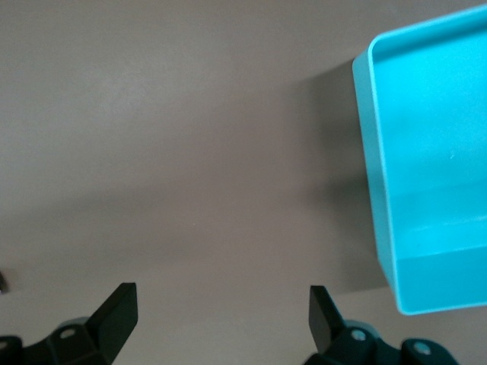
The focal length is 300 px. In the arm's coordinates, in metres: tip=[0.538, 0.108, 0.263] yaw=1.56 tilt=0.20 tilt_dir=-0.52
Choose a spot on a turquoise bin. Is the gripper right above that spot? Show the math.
Turquoise bin: pixel (420, 75)
Spot straight below the gripper: (254, 173)
Gap right in the image ~ 0.201 m
Gap up in the image ~ 0.125 m
Image right, in the arm's axes = (cos(yaw), sin(yaw)) = (cos(1.56), sin(1.56)) = (0.011, 1.000)
Image up, in the arm's axes = (-sin(yaw), cos(yaw)) = (-1.000, 0.011)
Move = gap right * image right + gap up * image up = 0.201 * (0.011, 1.000) + 0.125 * (-1.000, 0.011) = (-0.123, 0.202) m
Goal = tip + move = (0.538, 0.108) + (-0.123, 0.202) = (0.415, 0.310) m
Length of the move = sqrt((-0.123)**2 + 0.202**2) = 0.237 m
Lined up (within 0.02 m)? 0.237 >= 0.02, so no
